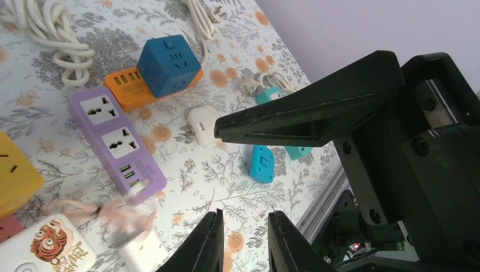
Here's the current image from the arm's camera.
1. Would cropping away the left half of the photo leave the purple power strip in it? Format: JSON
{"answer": "no"}
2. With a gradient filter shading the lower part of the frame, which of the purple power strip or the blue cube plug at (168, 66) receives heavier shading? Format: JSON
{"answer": "the purple power strip"}
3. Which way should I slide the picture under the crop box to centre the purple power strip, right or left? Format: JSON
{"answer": "right"}
